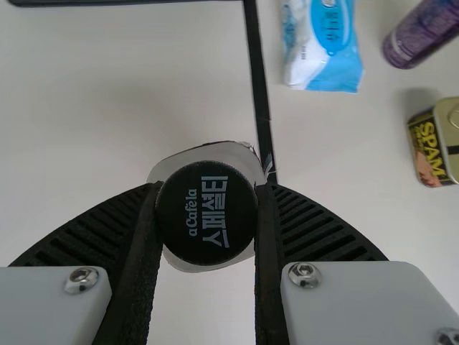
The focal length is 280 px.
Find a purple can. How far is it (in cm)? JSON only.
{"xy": [431, 25], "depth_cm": 29.9}
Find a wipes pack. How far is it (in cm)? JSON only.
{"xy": [323, 61], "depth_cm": 31.0}
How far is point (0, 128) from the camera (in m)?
0.320
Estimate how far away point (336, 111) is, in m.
0.357
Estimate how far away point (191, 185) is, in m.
0.100
